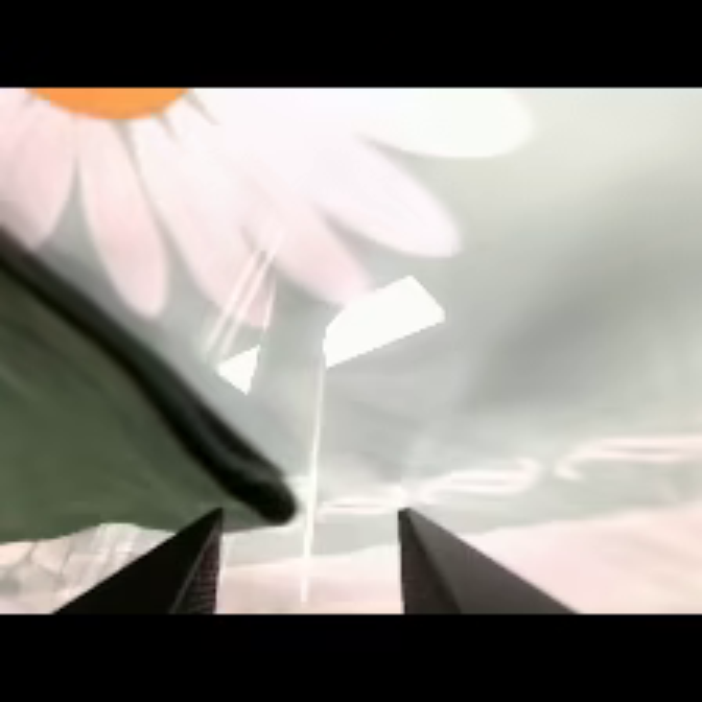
> Which sits further from the lens, the spot at pixel (625, 177) or the spot at pixel (180, 227)?
The spot at pixel (180, 227).
> What's the depth to the spot at pixel (405, 327)?
15.8 cm.
> How far is the spot at pixel (534, 123) from where the picture was taken?
11.4 cm.
> Estimate depth: the spot at pixel (42, 164).
14.7 cm.
> Tell which is farther away: the spot at pixel (145, 208) or the spot at pixel (430, 177).
The spot at pixel (145, 208).
> How far is the spot at pixel (180, 227) located from the spot at pixel (430, 177)?
5.5 cm.
